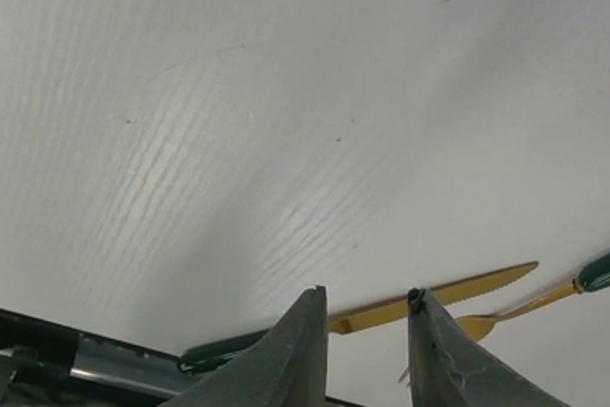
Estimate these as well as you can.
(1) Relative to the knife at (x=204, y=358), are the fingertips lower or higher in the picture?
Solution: higher
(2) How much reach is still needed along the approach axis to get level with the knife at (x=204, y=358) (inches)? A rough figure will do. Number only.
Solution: 3
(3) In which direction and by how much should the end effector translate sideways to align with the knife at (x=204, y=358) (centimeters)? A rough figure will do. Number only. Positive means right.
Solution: -9
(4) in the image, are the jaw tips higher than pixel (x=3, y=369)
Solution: yes
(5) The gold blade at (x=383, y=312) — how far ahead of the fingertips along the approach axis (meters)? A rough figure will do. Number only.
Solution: 0.08
